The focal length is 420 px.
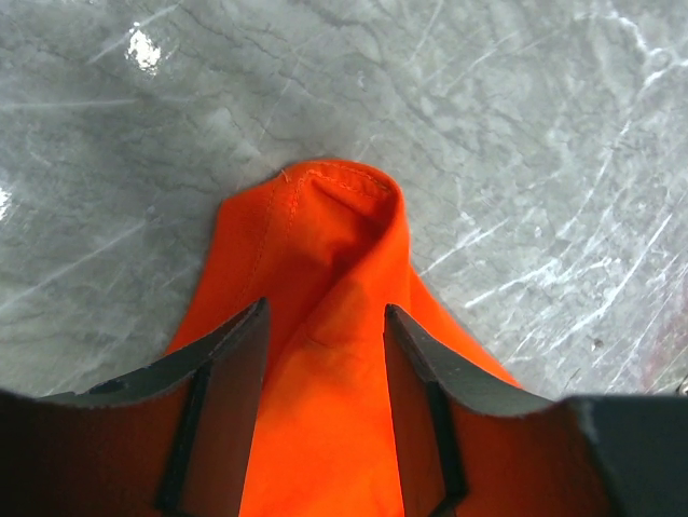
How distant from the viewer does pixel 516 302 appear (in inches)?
11.16

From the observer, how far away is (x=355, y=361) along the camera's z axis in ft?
0.661

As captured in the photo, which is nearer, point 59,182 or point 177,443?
point 177,443

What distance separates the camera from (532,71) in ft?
0.689

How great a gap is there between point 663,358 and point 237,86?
56.0 cm

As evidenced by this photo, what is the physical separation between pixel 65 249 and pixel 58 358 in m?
0.042

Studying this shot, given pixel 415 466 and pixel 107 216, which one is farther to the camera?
pixel 107 216

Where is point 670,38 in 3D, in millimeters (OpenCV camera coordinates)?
(198, -133, 255)

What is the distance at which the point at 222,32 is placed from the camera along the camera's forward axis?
0.447 ft

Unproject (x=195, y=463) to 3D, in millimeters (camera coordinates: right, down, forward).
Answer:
(-27, 38, 77)

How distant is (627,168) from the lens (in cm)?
28.8

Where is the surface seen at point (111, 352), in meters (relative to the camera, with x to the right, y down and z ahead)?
(-0.088, 0.036, 0.158)

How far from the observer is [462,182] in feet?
0.706

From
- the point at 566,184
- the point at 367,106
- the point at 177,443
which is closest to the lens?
the point at 177,443

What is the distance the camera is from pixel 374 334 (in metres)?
0.199

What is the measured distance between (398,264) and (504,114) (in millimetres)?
95

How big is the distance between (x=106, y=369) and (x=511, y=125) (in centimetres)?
21.8

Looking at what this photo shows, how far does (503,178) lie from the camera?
230 mm

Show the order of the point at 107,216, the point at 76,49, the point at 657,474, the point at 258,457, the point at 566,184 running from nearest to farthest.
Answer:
the point at 657,474, the point at 76,49, the point at 107,216, the point at 258,457, the point at 566,184

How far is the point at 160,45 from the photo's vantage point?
12.9cm

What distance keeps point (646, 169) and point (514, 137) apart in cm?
15.0

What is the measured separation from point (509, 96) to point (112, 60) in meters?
0.174
